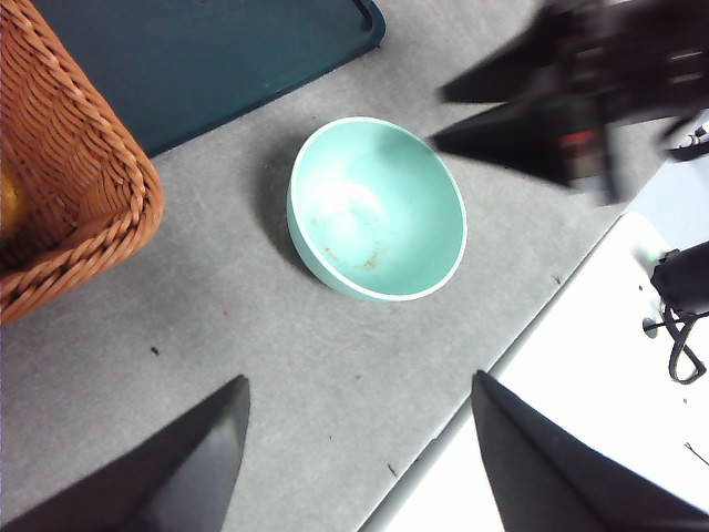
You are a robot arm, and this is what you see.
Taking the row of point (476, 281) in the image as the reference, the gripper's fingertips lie below it.
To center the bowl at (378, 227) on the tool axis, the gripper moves 1.0cm right and 3.1cm down.
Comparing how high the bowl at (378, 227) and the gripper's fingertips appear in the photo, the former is higher.
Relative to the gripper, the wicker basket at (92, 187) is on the left.
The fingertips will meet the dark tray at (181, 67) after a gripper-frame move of 12.1cm left, 7.8cm up and 25.2cm forward.
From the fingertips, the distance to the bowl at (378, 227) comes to 25.1cm.
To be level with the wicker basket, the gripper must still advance 14.8cm.
